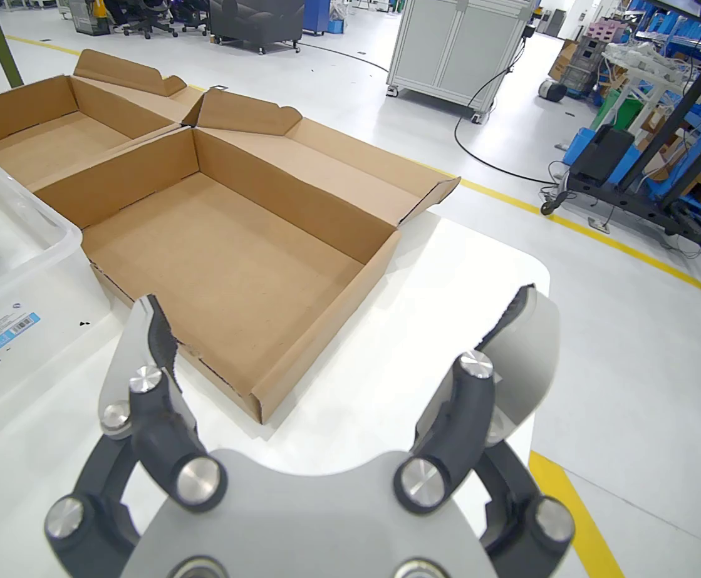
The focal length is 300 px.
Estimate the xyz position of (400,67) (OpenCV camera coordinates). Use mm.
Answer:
(449, -1990, 2578)

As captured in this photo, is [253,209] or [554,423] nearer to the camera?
[253,209]

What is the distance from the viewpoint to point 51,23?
119.92 inches

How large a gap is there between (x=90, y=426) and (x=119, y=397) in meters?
0.213

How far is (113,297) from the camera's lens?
27.6 cm

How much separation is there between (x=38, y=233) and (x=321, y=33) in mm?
5639

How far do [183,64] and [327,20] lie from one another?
9.103 feet

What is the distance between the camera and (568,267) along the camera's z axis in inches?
57.88

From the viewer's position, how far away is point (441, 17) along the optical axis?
88.46 inches

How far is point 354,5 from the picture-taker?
577.8 cm

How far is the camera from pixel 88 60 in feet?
1.520

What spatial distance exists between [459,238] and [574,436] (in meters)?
0.896

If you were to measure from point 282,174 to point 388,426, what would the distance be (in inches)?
11.72

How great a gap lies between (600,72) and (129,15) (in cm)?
588.8

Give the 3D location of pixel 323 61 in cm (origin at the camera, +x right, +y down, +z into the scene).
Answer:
(-31.0, -261.7, 323.4)

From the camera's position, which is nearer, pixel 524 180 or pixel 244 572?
pixel 244 572

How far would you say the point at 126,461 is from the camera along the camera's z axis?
0.249ft

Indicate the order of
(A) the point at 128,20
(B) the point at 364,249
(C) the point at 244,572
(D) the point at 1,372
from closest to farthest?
(C) the point at 244,572 → (D) the point at 1,372 → (B) the point at 364,249 → (A) the point at 128,20

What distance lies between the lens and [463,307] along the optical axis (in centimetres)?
35.6

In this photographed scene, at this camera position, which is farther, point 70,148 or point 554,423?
point 554,423

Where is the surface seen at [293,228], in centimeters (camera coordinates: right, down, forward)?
(-7.7, -8.0, 39.0)

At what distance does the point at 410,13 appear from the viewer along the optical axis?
7.541 feet

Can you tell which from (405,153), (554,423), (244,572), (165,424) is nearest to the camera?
(244,572)
